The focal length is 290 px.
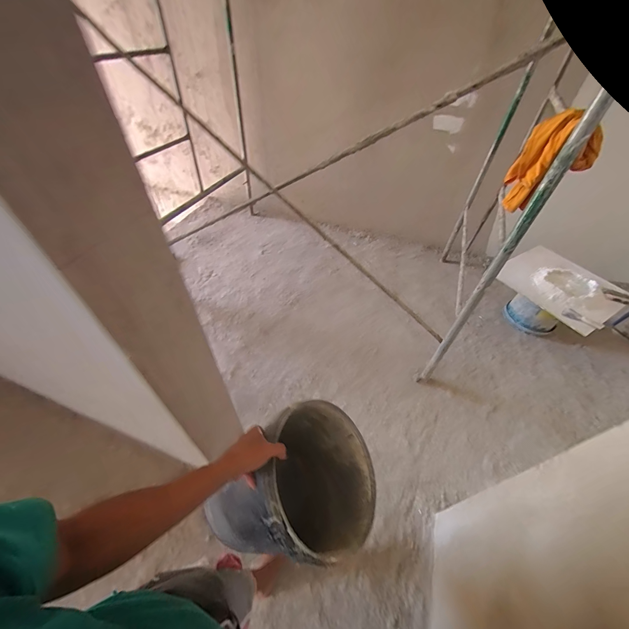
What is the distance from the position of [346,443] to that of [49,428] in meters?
1.568

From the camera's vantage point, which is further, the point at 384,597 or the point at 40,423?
the point at 40,423

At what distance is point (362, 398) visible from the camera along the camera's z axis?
1607 mm

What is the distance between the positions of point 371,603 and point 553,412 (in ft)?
4.537

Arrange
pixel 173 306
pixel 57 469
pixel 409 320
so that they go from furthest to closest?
pixel 409 320, pixel 57 469, pixel 173 306

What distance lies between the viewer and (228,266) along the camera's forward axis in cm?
244.2

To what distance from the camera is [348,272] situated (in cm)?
235.8

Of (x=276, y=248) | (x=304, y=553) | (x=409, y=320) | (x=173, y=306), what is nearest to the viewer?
(x=304, y=553)

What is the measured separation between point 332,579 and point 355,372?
925 millimetres

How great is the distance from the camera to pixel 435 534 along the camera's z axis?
117.4cm

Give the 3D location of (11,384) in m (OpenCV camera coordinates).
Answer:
(-1.803, 0.416, 1.723)

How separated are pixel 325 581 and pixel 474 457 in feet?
2.827

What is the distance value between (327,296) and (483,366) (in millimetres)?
1136

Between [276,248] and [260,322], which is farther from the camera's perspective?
[276,248]

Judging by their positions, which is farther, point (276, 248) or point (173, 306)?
point (276, 248)

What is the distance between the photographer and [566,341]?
6.673 feet

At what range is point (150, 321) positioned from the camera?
63.7 cm

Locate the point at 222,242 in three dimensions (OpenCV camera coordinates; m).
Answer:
(-0.875, -0.690, 2.765)

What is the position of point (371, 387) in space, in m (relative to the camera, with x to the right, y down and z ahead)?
(0.326, 0.423, 1.664)

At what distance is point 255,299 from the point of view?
84.22 inches

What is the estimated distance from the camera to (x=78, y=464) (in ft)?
4.564

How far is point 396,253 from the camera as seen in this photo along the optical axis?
2.568 metres

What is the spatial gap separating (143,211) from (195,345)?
356 millimetres
